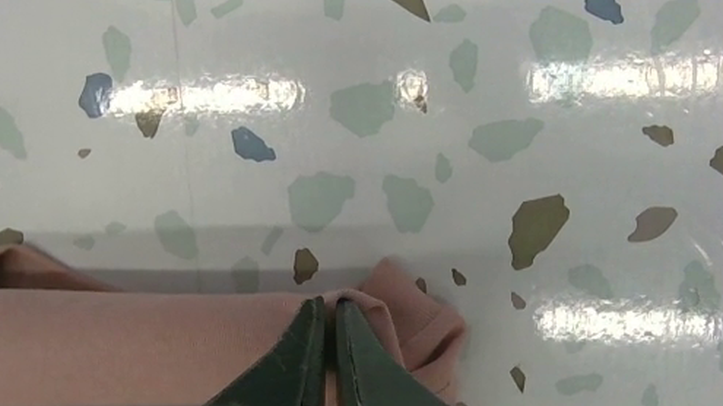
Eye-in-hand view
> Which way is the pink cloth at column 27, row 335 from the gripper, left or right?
Left.
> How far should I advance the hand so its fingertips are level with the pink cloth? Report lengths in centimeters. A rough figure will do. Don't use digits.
One centimetre.
